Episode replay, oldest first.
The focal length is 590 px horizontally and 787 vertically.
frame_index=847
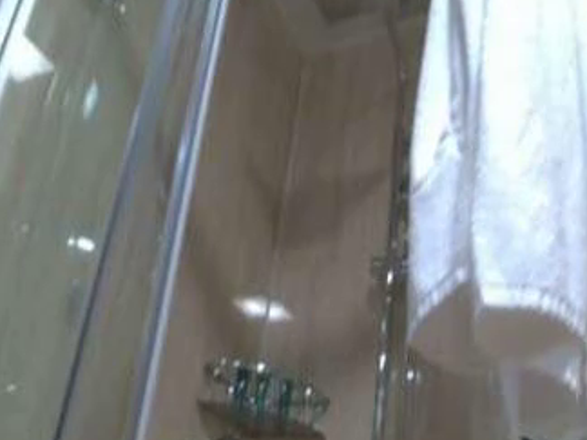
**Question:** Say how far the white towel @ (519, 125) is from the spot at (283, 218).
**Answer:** 3.8 ft

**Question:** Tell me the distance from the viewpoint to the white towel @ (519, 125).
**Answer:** 1.8 ft

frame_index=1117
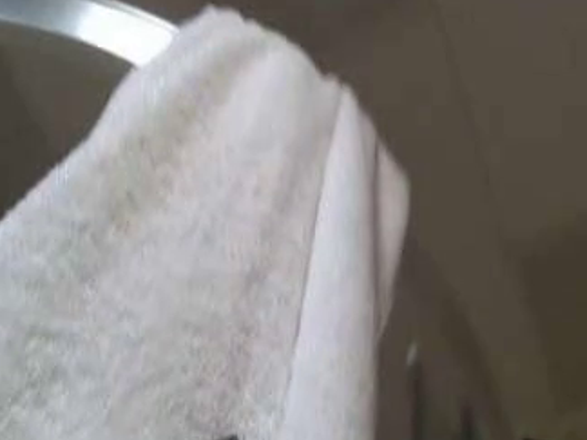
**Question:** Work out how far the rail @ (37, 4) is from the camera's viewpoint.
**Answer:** 1.6 ft

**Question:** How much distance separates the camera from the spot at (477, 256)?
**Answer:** 2.9 ft

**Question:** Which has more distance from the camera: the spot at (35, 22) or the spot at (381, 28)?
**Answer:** the spot at (381, 28)

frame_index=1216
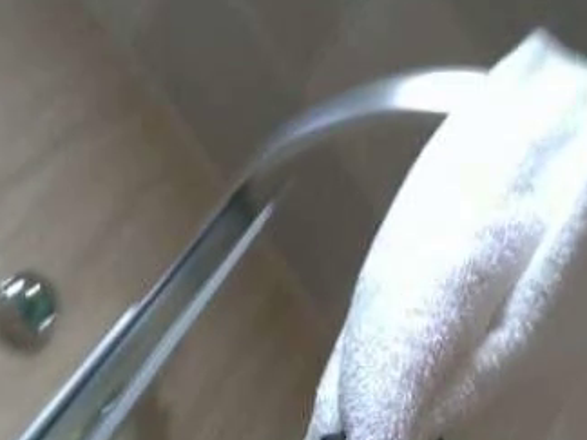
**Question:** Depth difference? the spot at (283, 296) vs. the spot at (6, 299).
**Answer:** 1.1 ft

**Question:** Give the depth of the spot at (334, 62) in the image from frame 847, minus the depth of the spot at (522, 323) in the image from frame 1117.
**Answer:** 3.1 ft

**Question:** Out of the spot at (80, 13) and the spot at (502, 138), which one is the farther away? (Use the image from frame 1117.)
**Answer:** the spot at (502, 138)

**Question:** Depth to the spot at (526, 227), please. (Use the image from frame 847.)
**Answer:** 1.7 ft

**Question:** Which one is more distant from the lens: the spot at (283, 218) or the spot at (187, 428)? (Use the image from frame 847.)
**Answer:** the spot at (283, 218)

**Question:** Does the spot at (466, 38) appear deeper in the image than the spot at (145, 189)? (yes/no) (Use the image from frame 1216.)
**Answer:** no

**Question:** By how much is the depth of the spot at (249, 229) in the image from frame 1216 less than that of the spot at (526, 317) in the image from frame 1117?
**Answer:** 0.6 ft

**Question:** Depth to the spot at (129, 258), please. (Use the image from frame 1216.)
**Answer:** 3.7 ft

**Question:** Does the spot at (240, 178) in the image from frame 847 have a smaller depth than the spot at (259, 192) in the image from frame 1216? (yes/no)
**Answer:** no

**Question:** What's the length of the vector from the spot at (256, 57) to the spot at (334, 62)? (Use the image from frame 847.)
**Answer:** 0.9 ft

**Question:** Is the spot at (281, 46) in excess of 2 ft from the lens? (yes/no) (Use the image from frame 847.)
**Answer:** yes

